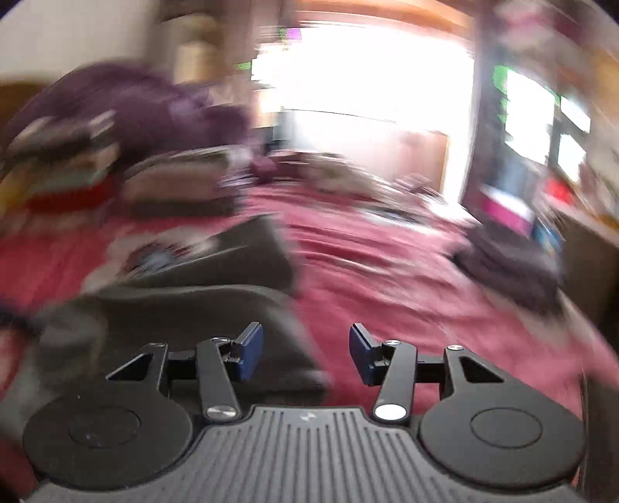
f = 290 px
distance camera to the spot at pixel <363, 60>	2660 millimeters
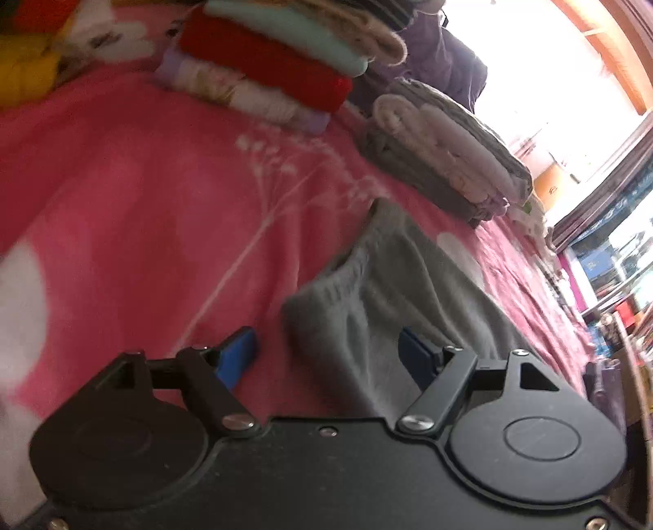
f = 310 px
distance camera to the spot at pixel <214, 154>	217 millimeters
